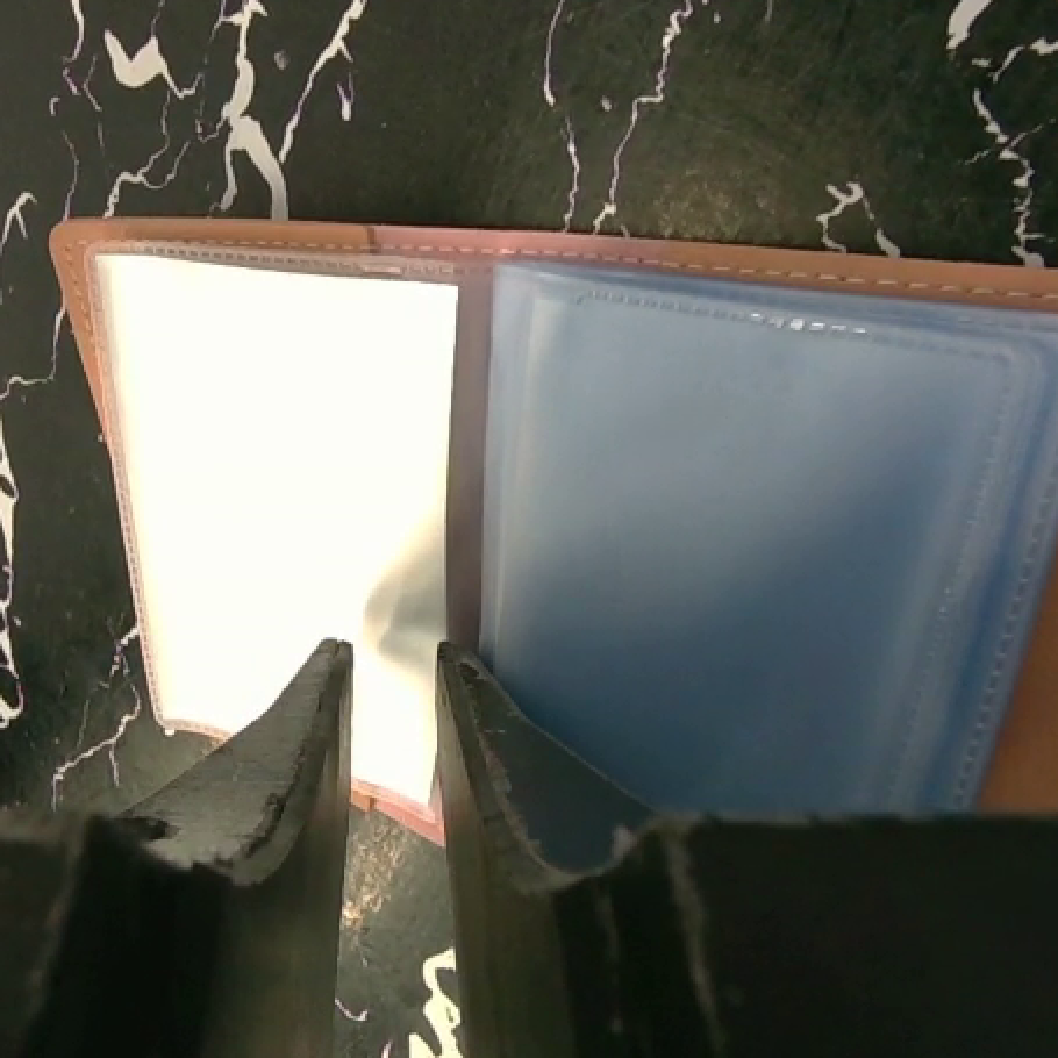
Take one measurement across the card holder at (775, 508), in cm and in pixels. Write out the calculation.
True size ≈ 6.8 cm
Opposite edges: (483, 523), (1046, 578)
Size in the image = √((1046 - 483)² + (578 - 523)²) = 566 px
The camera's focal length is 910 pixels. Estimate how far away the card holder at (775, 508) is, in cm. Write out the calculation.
Depth = focal length × true size / size in the image = 910 × 6.8 / 566 = 10.9 cm
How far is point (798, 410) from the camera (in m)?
0.102
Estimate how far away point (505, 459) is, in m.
0.127
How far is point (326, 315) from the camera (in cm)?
14.1
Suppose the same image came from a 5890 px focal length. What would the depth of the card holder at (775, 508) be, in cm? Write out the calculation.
Depth = focal length × true size / size in the image = 5890 × 6.8 / 566 = 70.8 cm
